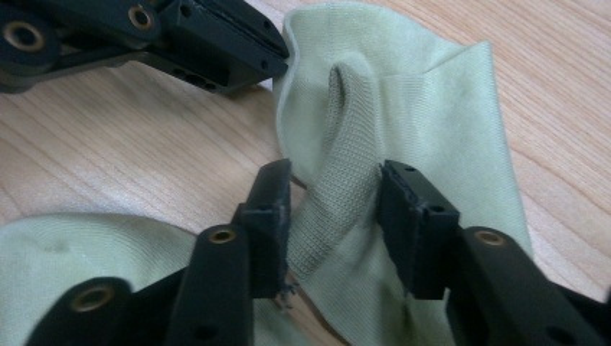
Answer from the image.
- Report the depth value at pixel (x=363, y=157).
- That's 9.5 cm.
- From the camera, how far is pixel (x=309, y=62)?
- Pixel (x=309, y=62) sits about 10.4 cm away.
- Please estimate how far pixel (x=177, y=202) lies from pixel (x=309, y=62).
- Around 6.6 cm, point to point.
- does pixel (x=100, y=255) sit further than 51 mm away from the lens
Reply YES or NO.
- YES
